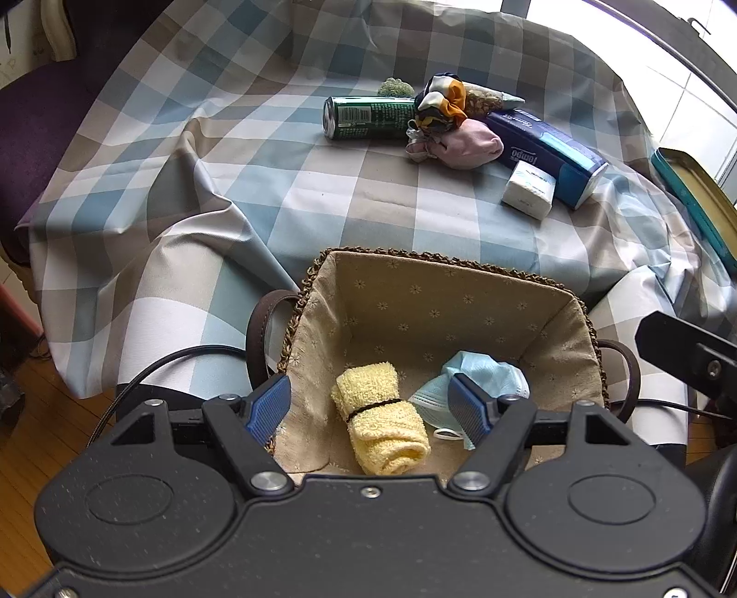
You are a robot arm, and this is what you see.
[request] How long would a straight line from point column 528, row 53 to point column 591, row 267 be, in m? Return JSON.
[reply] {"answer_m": 0.522}
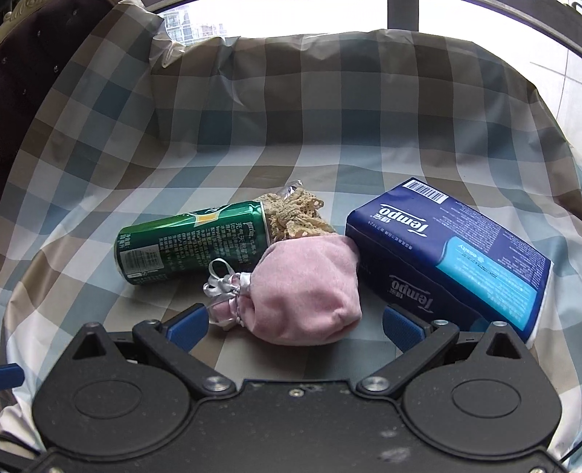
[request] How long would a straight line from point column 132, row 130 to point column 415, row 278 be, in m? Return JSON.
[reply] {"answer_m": 0.522}
